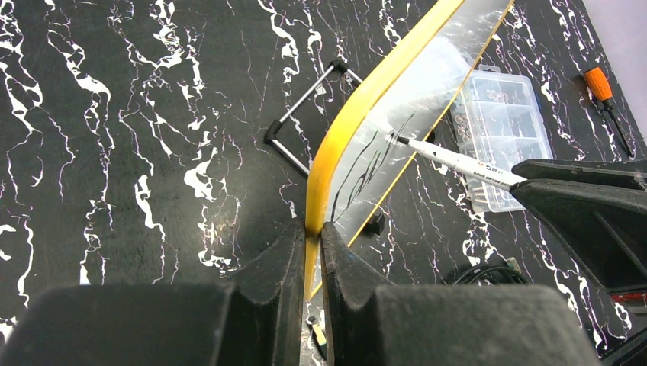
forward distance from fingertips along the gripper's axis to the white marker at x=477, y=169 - 42 mm
